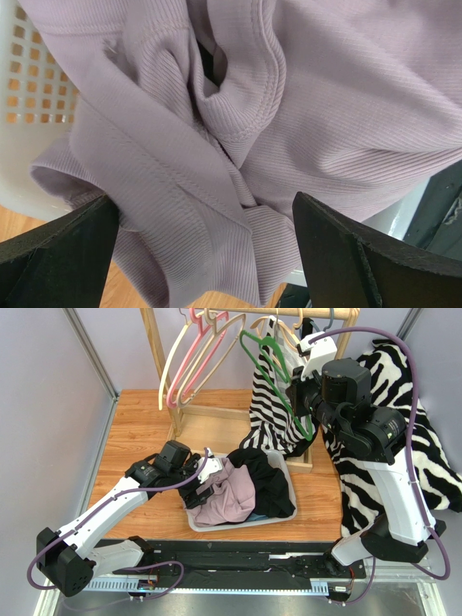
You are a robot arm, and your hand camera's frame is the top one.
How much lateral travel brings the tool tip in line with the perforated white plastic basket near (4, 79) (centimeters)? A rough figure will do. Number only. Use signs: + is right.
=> -12
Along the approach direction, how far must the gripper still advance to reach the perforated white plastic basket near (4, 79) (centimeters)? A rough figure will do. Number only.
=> 7
